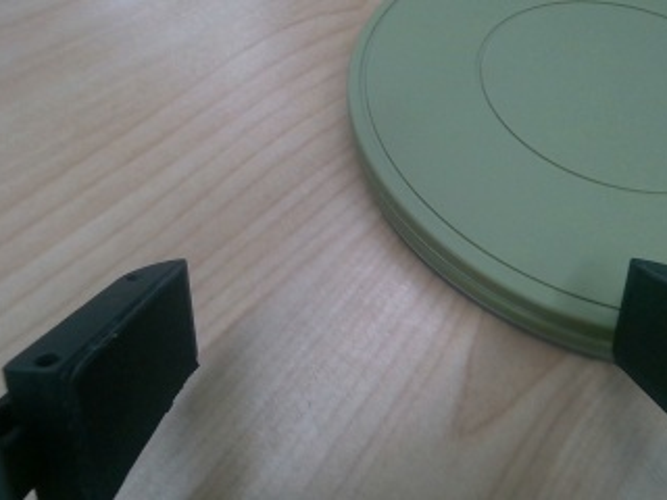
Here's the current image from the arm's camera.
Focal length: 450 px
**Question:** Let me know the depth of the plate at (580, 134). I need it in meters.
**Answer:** 0.120 m

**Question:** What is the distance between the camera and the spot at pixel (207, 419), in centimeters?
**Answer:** 10.3 cm

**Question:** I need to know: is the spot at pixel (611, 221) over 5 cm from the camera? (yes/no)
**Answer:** Yes

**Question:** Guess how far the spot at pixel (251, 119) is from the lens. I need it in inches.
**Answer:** 5.8 in

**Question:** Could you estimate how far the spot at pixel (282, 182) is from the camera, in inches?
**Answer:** 5.3 in

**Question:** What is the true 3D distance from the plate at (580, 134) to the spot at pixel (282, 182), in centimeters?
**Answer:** 8.5 cm

